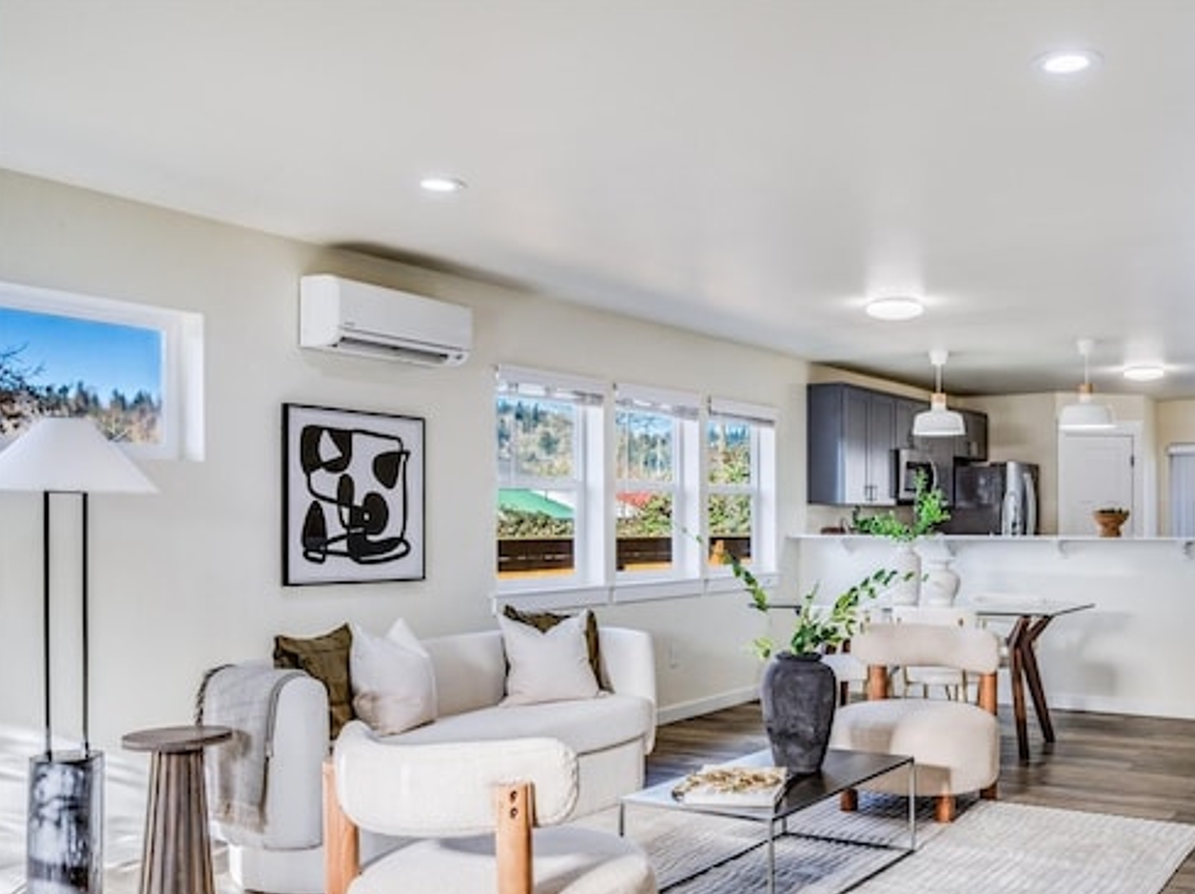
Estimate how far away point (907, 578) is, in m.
7.279
